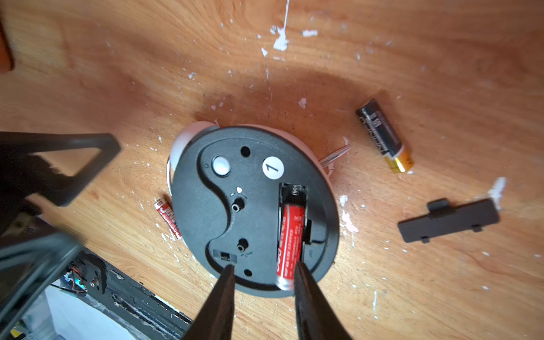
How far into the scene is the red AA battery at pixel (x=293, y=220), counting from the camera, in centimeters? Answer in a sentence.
The red AA battery at pixel (x=293, y=220) appears at a camera distance of 11.4 cm.
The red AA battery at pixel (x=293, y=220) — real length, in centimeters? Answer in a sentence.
The longest side of the red AA battery at pixel (x=293, y=220) is approximately 5.0 cm.
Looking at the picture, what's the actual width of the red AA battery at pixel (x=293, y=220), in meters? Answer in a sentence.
The red AA battery at pixel (x=293, y=220) is roughly 0.014 m across.
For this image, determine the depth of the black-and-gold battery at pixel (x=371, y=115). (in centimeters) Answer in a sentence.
The black-and-gold battery at pixel (x=371, y=115) is at a depth of 12.2 cm.
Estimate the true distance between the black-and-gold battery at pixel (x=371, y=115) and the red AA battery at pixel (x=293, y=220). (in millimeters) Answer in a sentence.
The black-and-gold battery at pixel (x=371, y=115) and the red AA battery at pixel (x=293, y=220) sit about 79 mm from each other.
